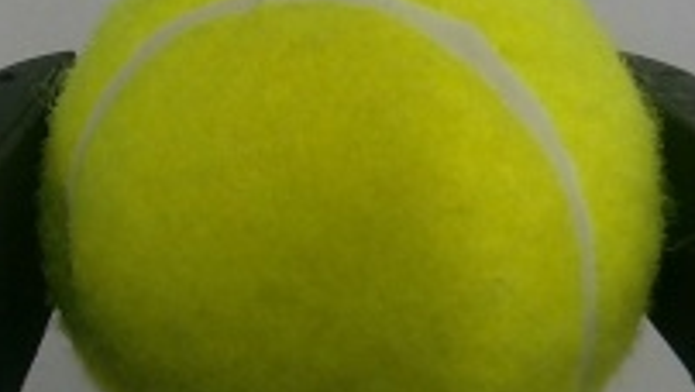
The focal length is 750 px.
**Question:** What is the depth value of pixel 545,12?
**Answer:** Pixel 545,12 sits 7.4 cm from the camera.

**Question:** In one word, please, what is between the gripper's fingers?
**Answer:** Ball

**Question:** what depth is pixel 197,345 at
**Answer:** In camera coordinates, pixel 197,345 has a depth of 6.9 cm.

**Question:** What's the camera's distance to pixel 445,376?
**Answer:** The depth of pixel 445,376 is 6.9 cm.

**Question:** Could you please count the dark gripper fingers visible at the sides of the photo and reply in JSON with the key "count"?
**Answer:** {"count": 2}

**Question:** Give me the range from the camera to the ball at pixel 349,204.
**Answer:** The scene depth at the ball at pixel 349,204 is 6.5 cm.

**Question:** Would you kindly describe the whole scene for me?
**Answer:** A fuzzy yellow-green tennis ball with a pale curved seam fills most of the view. Dark gripper fingers are visible on its left and right sides, and the background is plain light grey.

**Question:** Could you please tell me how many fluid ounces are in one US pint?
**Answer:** There are 16 US fluid ounces in one US liquid pint.

